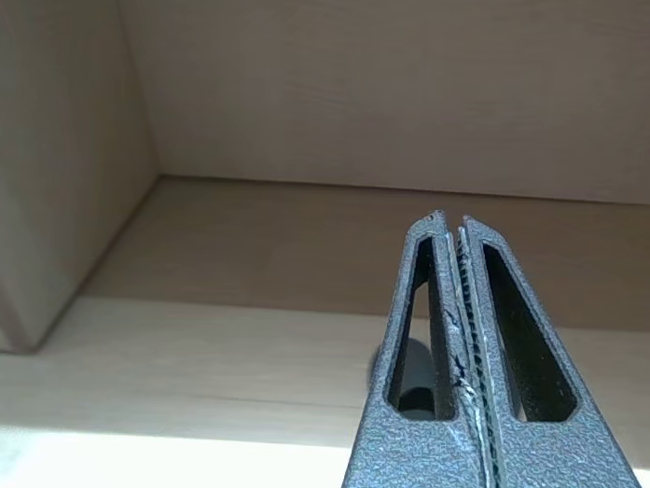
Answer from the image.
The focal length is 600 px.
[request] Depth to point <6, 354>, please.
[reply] approximately 101.7 centimetres
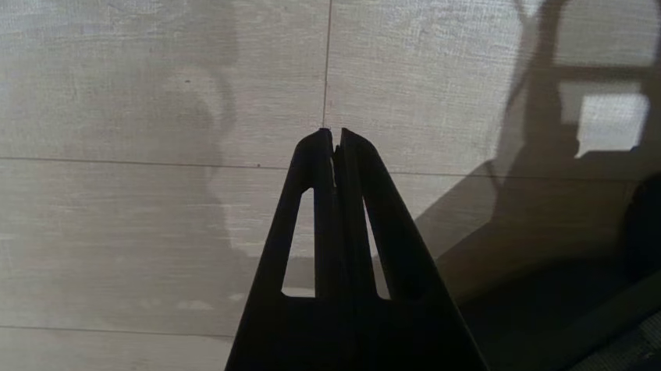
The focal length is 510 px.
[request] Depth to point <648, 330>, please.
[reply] approximately 30.3 centimetres
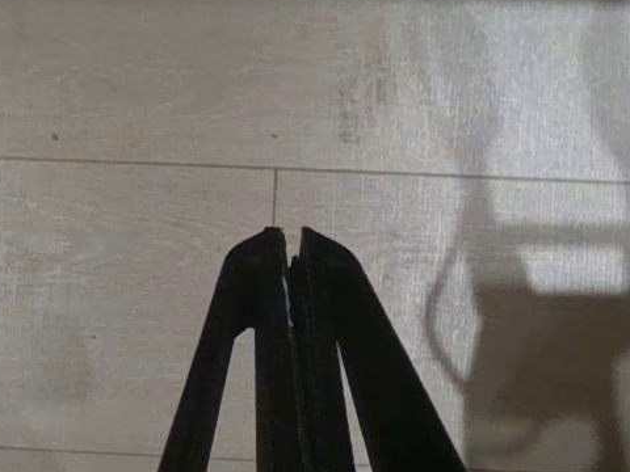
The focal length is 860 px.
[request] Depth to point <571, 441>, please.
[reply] approximately 58.8 centimetres
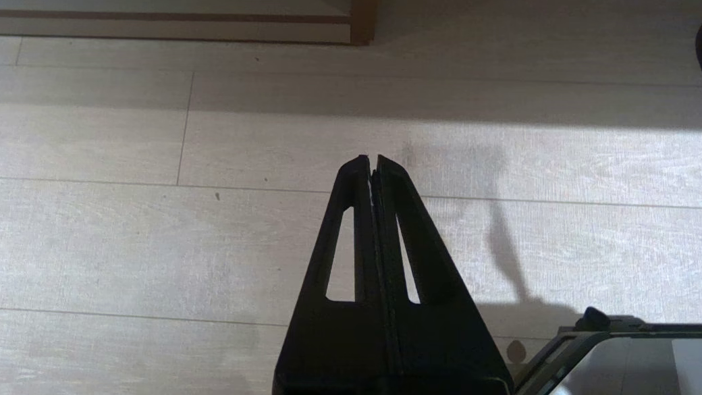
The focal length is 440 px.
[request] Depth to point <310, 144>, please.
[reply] approximately 68.4 centimetres
